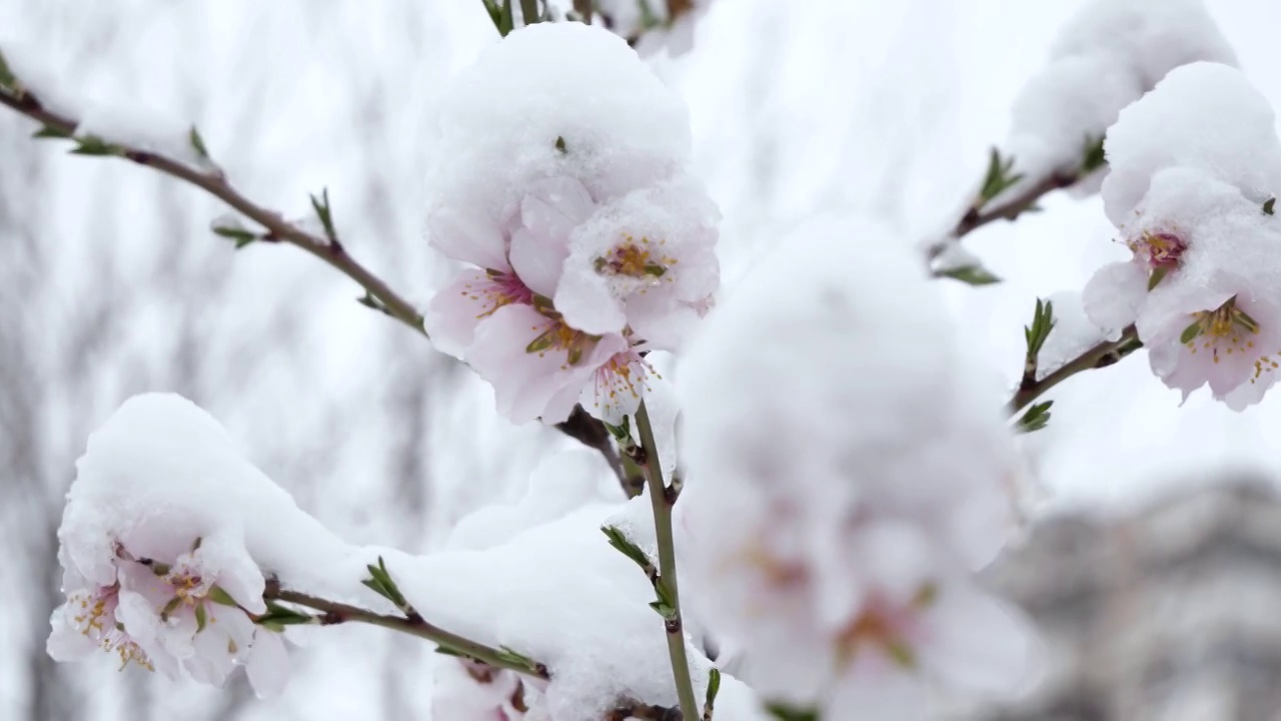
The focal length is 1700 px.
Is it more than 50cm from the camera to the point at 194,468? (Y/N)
N.
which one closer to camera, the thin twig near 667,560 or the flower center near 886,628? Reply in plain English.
The thin twig near 667,560 and the flower center near 886,628 differ in depth, and the closer of them is the flower center.
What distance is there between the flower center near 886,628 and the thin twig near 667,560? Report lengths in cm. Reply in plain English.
Going straight from the flower center near 886,628 to the thin twig near 667,560 covers 8.8cm.
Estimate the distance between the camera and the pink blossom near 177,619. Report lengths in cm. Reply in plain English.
Looking through the camera, the pink blossom near 177,619 is about 33.2cm away.
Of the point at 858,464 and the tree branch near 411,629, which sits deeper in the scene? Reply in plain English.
Checking the point at 858,464 against the tree branch near 411,629, the farther from the camera turns out to be the tree branch near 411,629.
